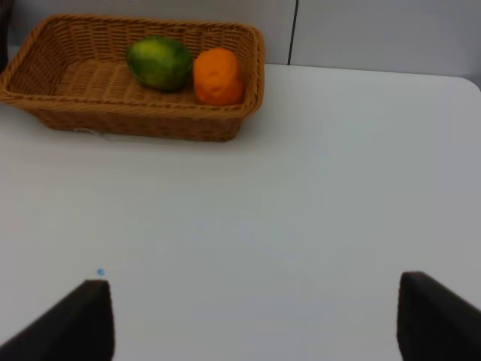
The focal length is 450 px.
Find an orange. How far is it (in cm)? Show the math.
Position in the image: (219, 77)
Endpoints: (193, 76), (243, 76)
Size in the image = 243 - 193 = 50 px
Physical size ~ 5.9 cm
Depth = focal length * physical size / size in the image = 450 * 5.9 / 50 = 53.1 cm
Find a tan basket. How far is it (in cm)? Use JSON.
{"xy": [127, 121], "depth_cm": 52.0}
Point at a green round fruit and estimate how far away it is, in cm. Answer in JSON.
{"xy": [158, 62], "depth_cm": 55.0}
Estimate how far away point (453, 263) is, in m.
0.445
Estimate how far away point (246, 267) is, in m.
0.435
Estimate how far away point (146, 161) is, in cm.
52.7
